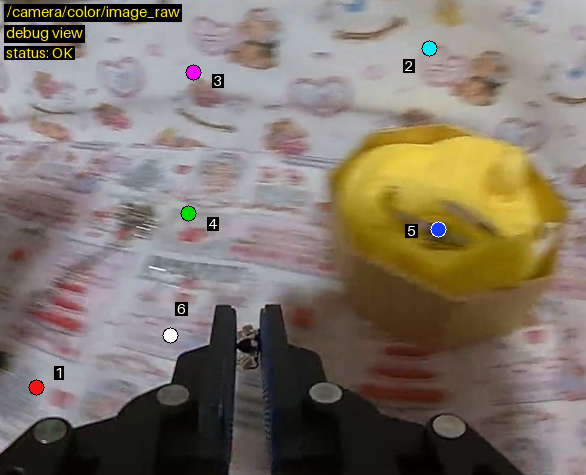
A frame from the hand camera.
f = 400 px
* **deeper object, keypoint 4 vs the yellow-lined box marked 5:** Keypoint 4
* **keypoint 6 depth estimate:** 178mm
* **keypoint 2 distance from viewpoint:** 194mm
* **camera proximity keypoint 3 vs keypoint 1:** Keypoint 1
